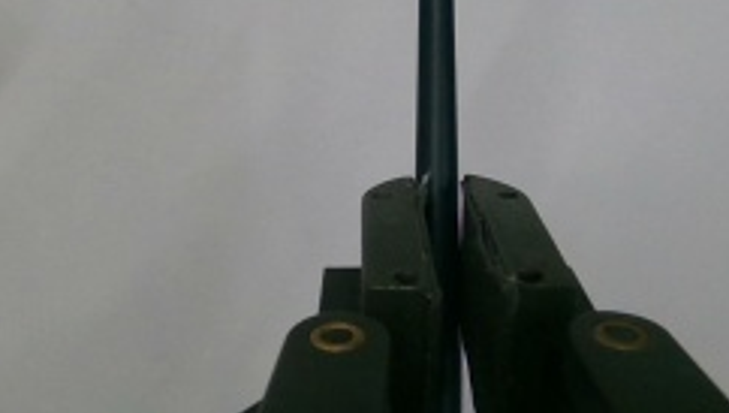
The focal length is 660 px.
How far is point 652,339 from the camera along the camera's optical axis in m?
0.070

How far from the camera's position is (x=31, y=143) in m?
0.191

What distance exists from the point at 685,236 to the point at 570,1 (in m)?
0.077

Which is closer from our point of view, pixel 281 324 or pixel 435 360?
pixel 435 360

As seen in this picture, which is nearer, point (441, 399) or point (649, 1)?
point (441, 399)

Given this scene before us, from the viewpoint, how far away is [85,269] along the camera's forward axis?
18.0 cm

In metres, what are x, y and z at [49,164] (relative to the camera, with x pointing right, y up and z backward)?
(-0.091, 0.012, -0.189)

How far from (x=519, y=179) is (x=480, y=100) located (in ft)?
0.084

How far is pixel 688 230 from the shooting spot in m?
0.175

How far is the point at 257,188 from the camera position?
0.602ft

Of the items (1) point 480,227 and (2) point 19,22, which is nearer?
(1) point 480,227

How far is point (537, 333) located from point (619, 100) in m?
0.131

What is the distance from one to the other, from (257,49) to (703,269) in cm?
13.9

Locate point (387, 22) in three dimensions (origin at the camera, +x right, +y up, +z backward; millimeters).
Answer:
(7, 55, -196)

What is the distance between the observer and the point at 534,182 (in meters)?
0.180

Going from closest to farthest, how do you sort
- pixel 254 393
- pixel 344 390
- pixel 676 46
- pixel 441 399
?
pixel 344 390 < pixel 441 399 < pixel 254 393 < pixel 676 46

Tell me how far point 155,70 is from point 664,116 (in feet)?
0.488

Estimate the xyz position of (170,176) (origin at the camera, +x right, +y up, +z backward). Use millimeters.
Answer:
(-55, 9, -186)

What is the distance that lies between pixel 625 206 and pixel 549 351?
114mm

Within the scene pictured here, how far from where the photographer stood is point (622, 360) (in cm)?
6.6

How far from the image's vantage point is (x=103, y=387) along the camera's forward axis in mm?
171

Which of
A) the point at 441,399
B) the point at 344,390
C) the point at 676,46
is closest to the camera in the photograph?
the point at 344,390

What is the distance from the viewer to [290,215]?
181 millimetres
